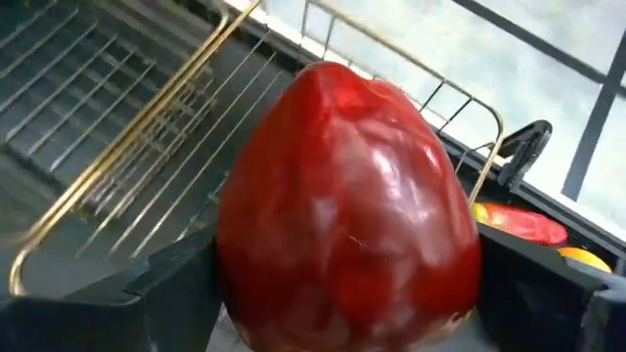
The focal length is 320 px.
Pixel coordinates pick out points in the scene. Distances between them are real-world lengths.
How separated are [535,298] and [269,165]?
6.9 centimetres

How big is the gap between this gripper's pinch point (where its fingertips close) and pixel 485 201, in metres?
0.30

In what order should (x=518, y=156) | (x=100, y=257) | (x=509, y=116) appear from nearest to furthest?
(x=100, y=257) < (x=518, y=156) < (x=509, y=116)

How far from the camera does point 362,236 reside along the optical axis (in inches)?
2.72

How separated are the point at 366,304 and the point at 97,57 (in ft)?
1.40

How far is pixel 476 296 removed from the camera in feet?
0.27

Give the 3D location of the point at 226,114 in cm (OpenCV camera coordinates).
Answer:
(-10.4, -6.9, 35.5)

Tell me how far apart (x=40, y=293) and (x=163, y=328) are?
0.33 meters

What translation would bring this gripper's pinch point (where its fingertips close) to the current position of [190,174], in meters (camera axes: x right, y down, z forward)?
(-0.146, -0.021, 0.223)

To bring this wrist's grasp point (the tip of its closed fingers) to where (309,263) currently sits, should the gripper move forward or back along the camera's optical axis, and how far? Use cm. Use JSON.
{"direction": "back", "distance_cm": 3.9}

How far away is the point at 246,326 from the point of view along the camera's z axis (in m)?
0.08

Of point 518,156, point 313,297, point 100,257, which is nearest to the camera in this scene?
point 313,297

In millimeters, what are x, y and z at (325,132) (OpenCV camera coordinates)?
(1, -10, 74)

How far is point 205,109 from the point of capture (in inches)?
13.95

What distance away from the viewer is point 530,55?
4.958 ft

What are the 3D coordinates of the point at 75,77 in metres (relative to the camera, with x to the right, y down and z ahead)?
(-0.271, -0.110, 0.350)

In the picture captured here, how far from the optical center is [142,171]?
0.33 metres

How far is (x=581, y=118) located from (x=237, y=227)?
1854 mm

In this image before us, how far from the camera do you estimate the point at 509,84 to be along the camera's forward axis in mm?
1450

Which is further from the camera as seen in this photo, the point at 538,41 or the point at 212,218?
the point at 538,41

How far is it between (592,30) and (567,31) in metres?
0.14

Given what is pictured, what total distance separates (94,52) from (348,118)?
409 mm

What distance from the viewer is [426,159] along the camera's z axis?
7.9 centimetres

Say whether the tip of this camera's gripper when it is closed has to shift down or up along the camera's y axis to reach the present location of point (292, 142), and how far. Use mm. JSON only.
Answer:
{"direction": "up", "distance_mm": 27}

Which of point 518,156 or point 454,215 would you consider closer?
point 454,215

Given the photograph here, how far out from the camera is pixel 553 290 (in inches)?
2.60

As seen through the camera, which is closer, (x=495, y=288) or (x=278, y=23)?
(x=495, y=288)
